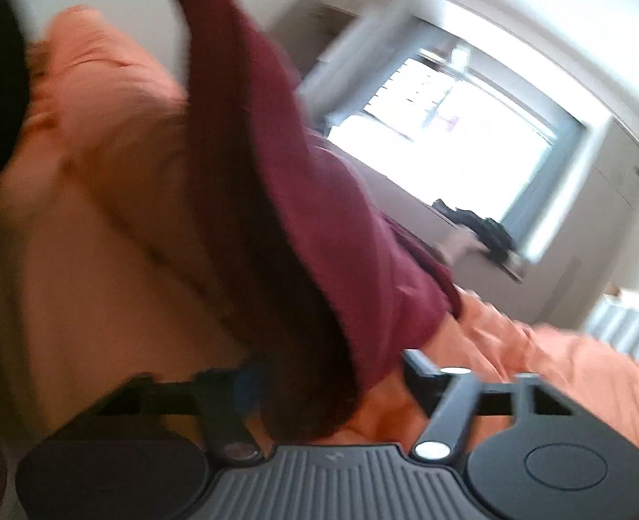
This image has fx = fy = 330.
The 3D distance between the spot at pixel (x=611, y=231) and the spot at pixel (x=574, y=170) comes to 0.54 m.
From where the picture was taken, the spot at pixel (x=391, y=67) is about 2.34 m away.
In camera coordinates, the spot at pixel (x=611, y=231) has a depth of 1.58 m.
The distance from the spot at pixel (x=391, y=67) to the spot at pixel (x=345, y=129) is 0.68 m.
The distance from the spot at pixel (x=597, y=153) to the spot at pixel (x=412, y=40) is 1.78 m.
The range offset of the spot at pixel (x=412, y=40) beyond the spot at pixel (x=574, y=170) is 0.48 m.
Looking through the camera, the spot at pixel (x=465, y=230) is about 1.82 m away.
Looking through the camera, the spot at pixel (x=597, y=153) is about 1.60 m away.
